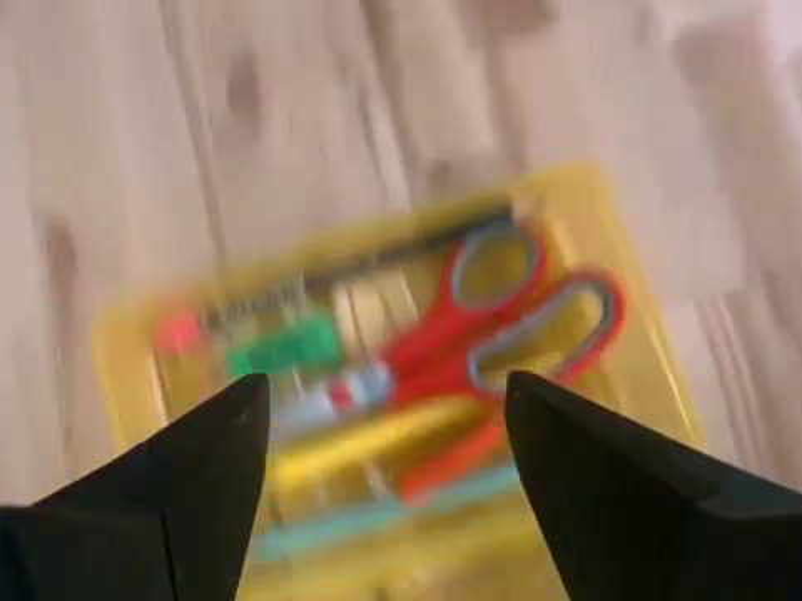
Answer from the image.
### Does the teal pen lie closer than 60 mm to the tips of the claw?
no

